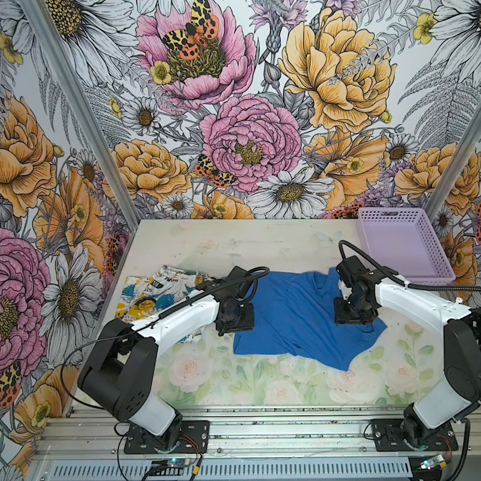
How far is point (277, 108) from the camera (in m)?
0.931
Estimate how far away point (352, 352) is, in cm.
89.3
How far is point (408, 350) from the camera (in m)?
0.902
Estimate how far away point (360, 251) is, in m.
0.683
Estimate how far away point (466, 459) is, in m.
0.700
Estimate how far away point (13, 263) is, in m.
0.674
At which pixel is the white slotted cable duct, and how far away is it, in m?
(51, 469), 0.719 m
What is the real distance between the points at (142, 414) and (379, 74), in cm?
100.7
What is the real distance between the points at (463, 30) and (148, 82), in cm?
84.9
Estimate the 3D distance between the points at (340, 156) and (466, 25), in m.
0.451
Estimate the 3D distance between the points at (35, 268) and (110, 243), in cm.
36.0
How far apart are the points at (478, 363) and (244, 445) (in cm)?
56.5
